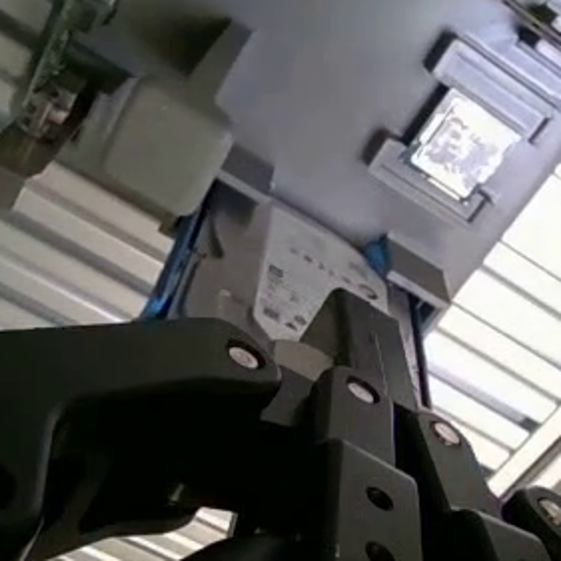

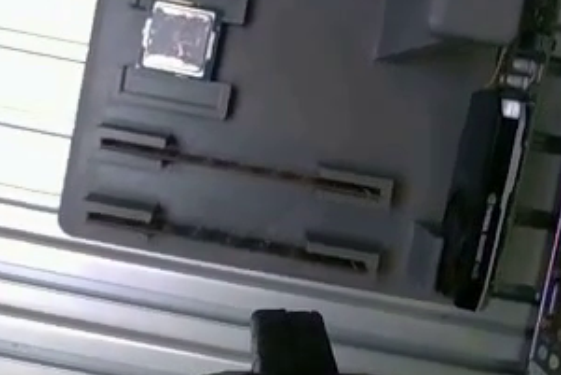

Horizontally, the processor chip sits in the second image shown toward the left.
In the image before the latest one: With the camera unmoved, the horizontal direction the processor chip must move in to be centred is left.
